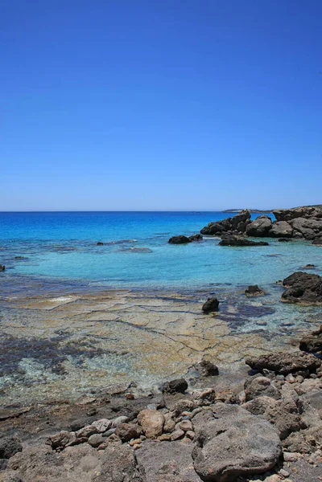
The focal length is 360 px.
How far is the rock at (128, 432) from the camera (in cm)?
531.6
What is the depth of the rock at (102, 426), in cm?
565.2
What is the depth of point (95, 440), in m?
5.23
